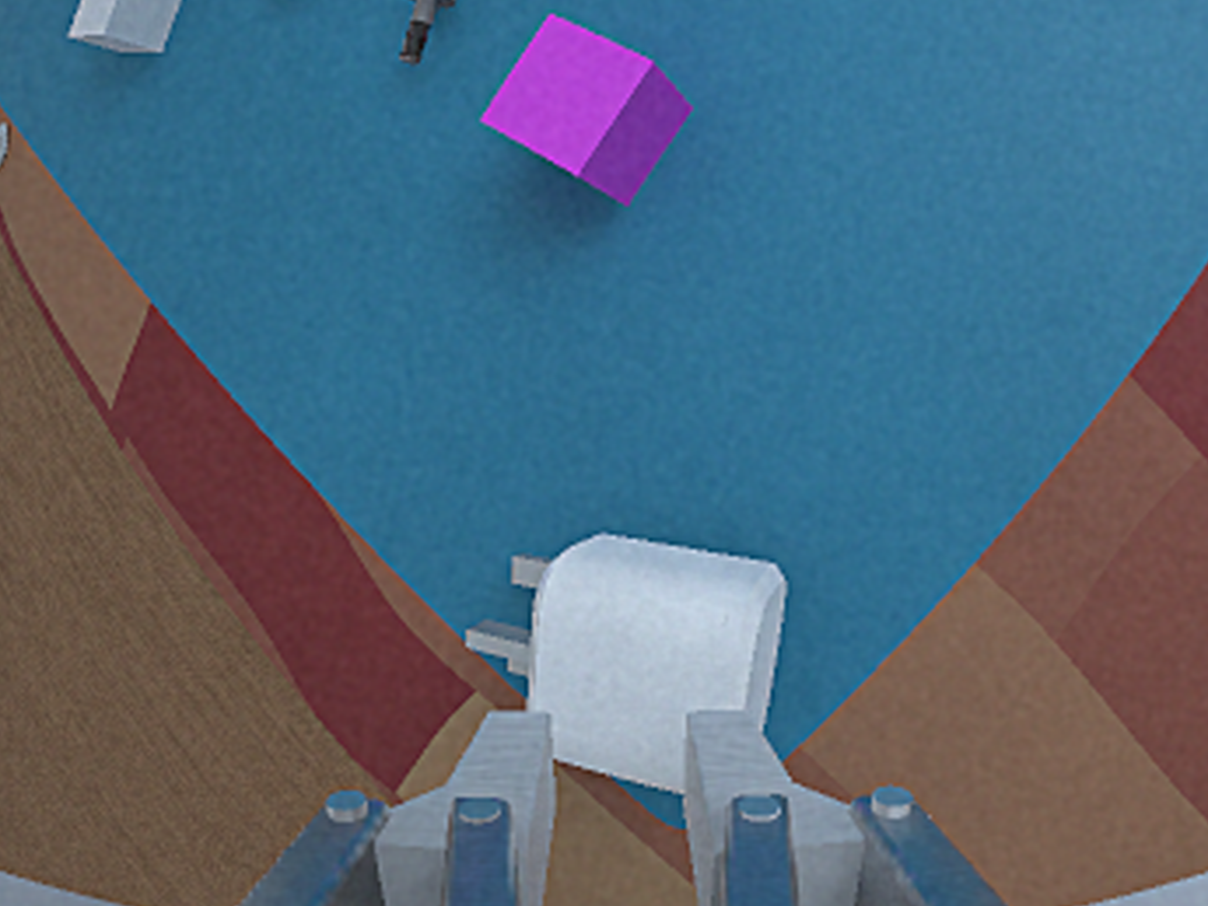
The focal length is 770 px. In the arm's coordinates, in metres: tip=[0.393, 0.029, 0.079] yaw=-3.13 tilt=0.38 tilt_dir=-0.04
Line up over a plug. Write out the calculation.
Plug: pixel (639, 648)
Going straight down, the gripper lands at: (672, 699)
Error right in the image ~ -0.007 m
Error up in the image ~ 0.009 m
Image right, in the arm's axes = (cos(yaw), sin(yaw)) = (cos(-3.13), sin(-3.13)) = (-1.000, -0.012)
Image up, in the arm's axes = (-sin(yaw), cos(yaw)) = (0.012, -1.000)
Move = error right * image right + error up * image up = -0.007 * (-1.000, -0.012) + 0.009 * (0.012, -1.000) = (0.007, -0.009) m
Target = tip + move = (0.393, 0.029) + (0.007, -0.009) = (0.400, 0.020) m
Distance to move = sqrt(0.007**2 + (-0.009)**2) = 0.011 m
Lined up before moving (within 0.02 m)? 0.011 < 0.02, so yes
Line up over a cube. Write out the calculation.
Cube: pixel (589, 106)
Going straight down, the gripper lands at: (672, 699)
Error right in the image ~ -0.021 m
Error up in the image ~ 0.111 m
Image right, in the arm's axes = (cos(yaw), sin(yaw)) = (cos(-3.13), sin(-3.13)) = (-1.000, -0.012)
Image up, in the arm's axes = (-sin(yaw), cos(yaw)) = (0.012, -1.000)
Move = error right * image right + error up * image up = -0.021 * (-1.000, -0.012) + 0.111 * (0.012, -1.000) = (0.022, -0.111) m
Target = tip + move = (0.393, 0.029) + (0.022, -0.111) = (0.415, -0.082) m
Distance to move = sqrt(0.022**2 + (-0.111)**2) = 0.113 m
Lined up before moving (within 0.02 m)? 0.113 >= 0.02, so no
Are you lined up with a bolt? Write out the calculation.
Bolt: pixel (428, 1)
Going straight down, the gripper lands at: (672, 699)
Error right in the image ~ -0.074 m
Error up in the image ~ 0.160 m
Image right, in the arm's axes = (cos(yaw), sin(yaw)) = (cos(-3.13), sin(-3.13)) = (-1.000, -0.012)
Image up, in the arm's axes = (-sin(yaw), cos(yaw)) = (0.012, -1.000)
Move = error right * image right + error up * image up = -0.074 * (-1.000, -0.012) + 0.160 * (0.012, -1.000) = (0.076, -0.159) m
Target = tip + move = (0.393, 0.029) + (0.076, -0.159) = (0.469, -0.130) m
Distance to move = sqrt(0.076**2 + (-0.159)**2) = 0.176 m
Lined up (within 0.02 m)? 0.176 >= 0.02, so no
